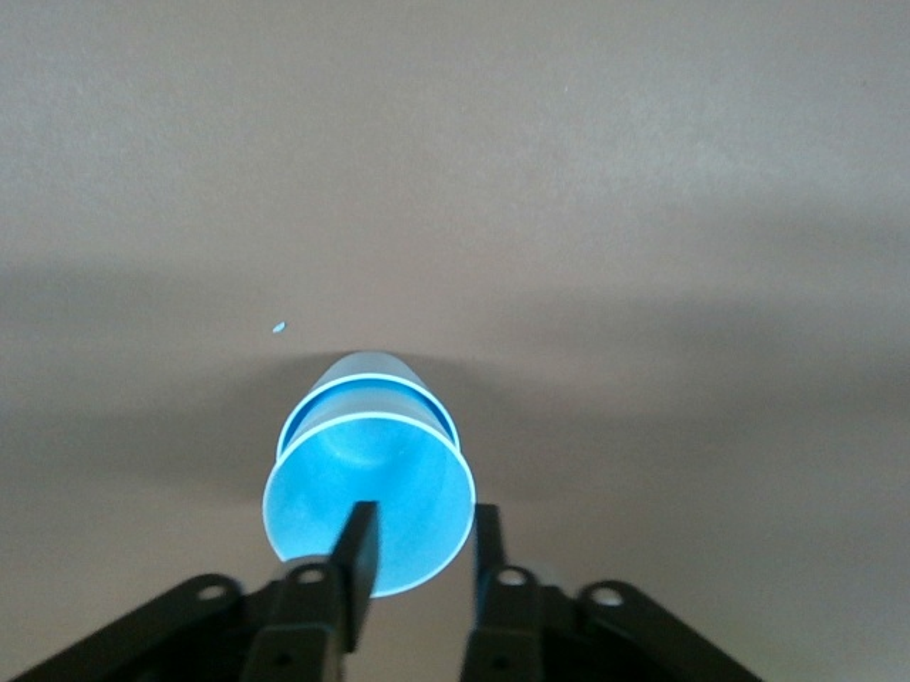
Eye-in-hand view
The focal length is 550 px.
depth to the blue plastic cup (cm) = 28.5
